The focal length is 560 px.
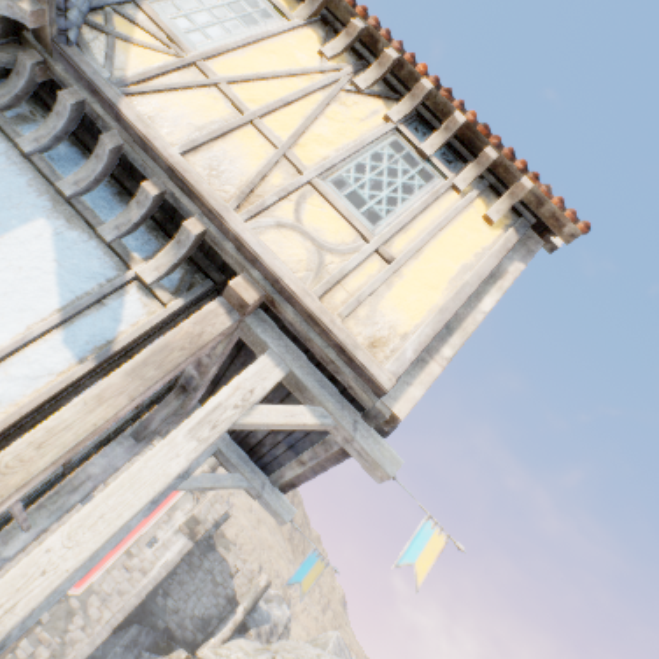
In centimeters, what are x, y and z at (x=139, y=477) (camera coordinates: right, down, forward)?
(-126, 97, 403)

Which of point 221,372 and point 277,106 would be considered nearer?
point 277,106

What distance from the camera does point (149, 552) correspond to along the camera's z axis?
3639 cm

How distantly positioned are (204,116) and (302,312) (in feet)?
6.65

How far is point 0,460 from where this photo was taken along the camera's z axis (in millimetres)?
3772

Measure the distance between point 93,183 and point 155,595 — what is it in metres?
39.3

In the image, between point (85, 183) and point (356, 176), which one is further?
point (356, 176)

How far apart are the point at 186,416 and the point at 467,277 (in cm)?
386

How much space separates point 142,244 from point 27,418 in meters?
1.62

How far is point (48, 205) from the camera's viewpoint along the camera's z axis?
4.72 meters

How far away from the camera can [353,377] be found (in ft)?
15.1

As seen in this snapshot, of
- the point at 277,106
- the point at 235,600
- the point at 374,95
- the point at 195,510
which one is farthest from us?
the point at 235,600

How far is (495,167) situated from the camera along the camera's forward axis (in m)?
5.92

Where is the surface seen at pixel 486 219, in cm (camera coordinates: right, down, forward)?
(168, -119, 578)

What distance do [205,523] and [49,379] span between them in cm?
3603

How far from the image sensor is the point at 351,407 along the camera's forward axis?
4.82 meters

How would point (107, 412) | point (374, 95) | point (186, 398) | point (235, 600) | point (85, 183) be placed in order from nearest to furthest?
point (107, 412)
point (85, 183)
point (374, 95)
point (186, 398)
point (235, 600)

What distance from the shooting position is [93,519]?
12.6 ft

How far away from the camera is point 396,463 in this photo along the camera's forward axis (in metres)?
4.78

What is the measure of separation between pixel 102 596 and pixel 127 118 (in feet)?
118

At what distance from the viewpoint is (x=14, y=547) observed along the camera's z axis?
5993 millimetres

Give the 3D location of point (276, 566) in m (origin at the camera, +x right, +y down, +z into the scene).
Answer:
(-6.80, 31.30, 80.37)

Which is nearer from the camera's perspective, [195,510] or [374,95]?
[374,95]
